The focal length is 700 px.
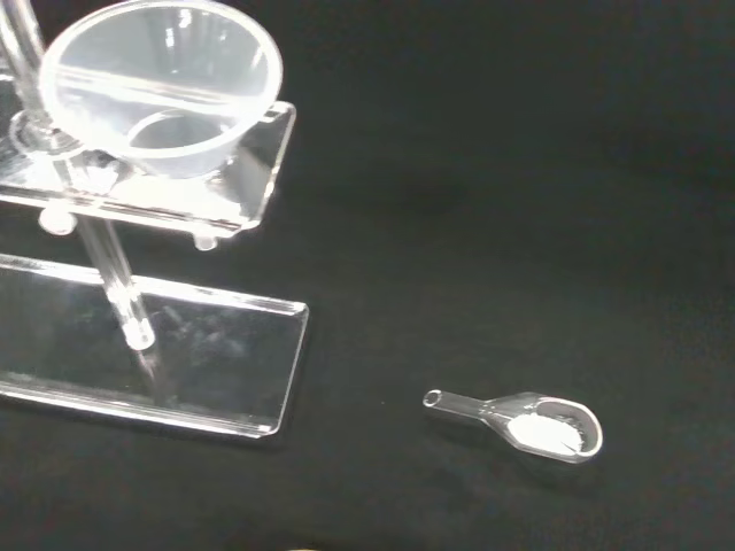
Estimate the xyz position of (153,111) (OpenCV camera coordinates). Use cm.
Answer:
(-9.6, -7.3, 31.0)

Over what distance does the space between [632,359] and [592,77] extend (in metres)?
0.298

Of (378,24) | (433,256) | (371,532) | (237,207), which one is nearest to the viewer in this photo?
(237,207)

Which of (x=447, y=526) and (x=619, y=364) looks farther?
(x=619, y=364)

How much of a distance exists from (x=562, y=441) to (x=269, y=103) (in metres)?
0.277

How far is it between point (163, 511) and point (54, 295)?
0.171m

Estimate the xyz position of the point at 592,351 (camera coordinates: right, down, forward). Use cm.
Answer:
(14.8, 5.1, 47.3)

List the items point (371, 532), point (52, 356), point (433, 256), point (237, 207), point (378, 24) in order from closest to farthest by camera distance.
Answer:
point (237, 207), point (371, 532), point (52, 356), point (433, 256), point (378, 24)

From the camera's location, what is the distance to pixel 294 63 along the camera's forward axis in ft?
2.080

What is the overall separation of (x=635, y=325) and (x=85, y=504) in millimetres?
366

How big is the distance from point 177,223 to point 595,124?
0.436m

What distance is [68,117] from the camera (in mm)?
283

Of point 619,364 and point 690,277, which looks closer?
point 619,364

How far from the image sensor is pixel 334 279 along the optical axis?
0.495 metres

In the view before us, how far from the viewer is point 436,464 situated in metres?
0.420

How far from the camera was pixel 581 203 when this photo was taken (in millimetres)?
553

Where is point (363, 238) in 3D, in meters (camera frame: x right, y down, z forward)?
(-0.006, -0.029, 0.519)

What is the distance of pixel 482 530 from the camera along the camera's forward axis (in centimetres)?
39.8

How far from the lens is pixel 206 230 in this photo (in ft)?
0.932

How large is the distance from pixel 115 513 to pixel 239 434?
79 millimetres

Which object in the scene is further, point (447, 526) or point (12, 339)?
point (12, 339)

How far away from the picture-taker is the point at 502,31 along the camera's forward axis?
0.681m

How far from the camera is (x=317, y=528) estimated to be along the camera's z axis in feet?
1.290
